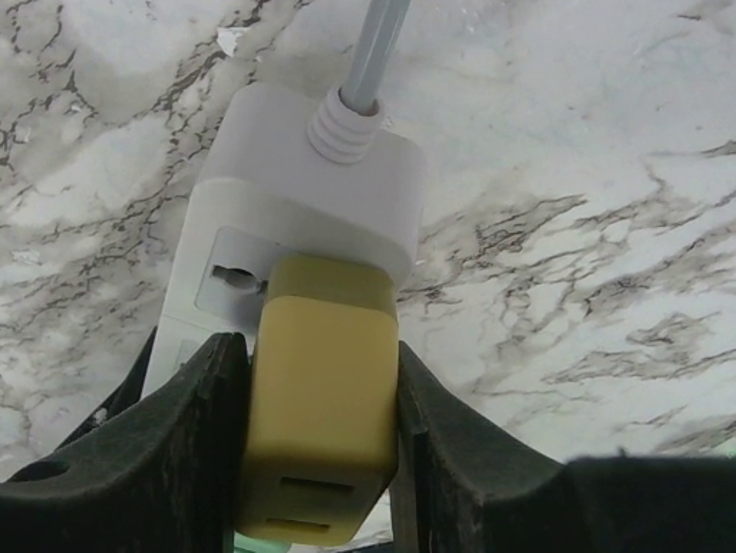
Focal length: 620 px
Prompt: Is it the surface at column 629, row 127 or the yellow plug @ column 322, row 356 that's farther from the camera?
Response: surface at column 629, row 127

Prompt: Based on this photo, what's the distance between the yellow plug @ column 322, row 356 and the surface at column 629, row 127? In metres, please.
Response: 0.142

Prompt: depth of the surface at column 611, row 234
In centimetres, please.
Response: 23.4

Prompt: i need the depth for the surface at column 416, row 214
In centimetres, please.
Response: 13.7

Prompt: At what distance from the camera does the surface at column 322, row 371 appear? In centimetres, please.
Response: 11.7

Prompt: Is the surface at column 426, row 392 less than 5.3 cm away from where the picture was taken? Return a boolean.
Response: False

